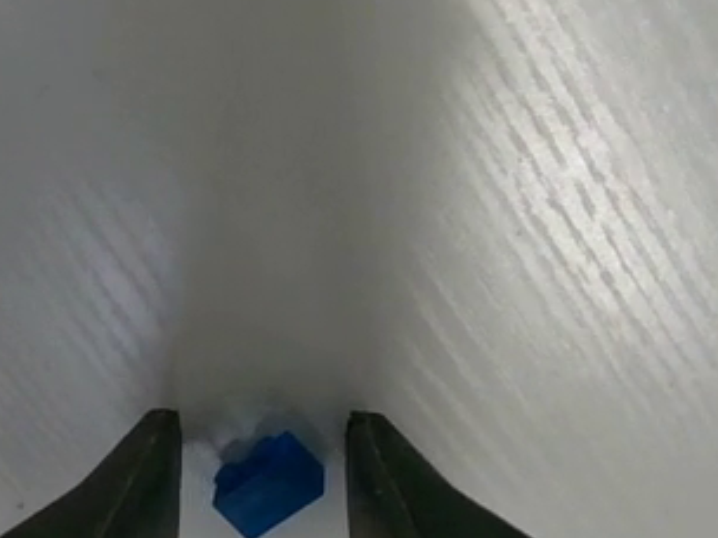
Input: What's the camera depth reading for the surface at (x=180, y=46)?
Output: Around 124 mm
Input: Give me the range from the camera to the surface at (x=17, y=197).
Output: Around 131 mm
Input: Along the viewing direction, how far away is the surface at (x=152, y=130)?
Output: Around 128 mm
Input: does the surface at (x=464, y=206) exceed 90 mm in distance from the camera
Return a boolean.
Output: True
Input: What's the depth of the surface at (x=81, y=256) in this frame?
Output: Around 135 mm
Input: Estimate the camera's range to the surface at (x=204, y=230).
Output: Around 134 mm
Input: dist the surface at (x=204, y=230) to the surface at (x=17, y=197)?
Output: Around 27 mm
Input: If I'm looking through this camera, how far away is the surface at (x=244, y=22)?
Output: Around 123 mm
